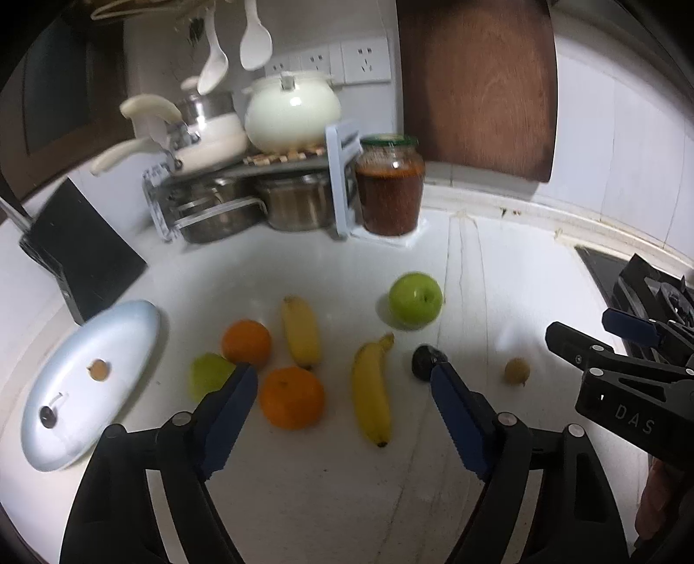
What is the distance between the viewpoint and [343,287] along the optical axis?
0.31m

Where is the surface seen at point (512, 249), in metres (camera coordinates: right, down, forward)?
(0.259, -0.070, 0.346)

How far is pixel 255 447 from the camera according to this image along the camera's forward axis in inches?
6.63

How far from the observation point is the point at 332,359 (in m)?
0.23

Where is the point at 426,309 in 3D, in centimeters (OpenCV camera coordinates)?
(7.2, 1.3, 22.5)

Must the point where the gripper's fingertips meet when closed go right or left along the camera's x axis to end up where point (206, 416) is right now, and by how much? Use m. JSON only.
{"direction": "left", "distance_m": 0.043}

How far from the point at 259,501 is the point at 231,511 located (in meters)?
0.02

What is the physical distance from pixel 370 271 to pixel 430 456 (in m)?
0.23

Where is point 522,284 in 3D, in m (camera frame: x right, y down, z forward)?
(0.225, -0.013, 0.282)

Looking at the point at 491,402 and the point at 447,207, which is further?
the point at 447,207

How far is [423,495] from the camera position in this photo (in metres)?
0.13

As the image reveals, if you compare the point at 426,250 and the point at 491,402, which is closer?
the point at 491,402

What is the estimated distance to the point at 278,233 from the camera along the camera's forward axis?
43.7 cm

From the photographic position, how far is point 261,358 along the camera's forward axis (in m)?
0.22

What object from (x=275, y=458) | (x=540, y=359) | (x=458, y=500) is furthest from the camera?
(x=540, y=359)

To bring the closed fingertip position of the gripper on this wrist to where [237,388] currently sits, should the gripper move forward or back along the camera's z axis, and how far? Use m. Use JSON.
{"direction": "back", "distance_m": 0.042}

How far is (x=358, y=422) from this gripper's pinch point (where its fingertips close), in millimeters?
68

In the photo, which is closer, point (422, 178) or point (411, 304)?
point (411, 304)

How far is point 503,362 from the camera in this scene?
0.20m

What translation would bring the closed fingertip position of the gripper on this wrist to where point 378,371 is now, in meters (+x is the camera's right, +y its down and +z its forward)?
(0.026, 0.022, 0.060)

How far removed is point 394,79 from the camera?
340 millimetres

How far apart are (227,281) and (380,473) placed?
0.977ft

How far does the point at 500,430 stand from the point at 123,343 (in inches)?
14.99

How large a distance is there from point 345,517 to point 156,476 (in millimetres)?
155

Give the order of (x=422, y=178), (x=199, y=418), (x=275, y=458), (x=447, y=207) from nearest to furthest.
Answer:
(x=199, y=418) < (x=275, y=458) < (x=422, y=178) < (x=447, y=207)

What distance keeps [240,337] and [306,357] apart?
5.9 cm

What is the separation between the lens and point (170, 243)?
476 mm
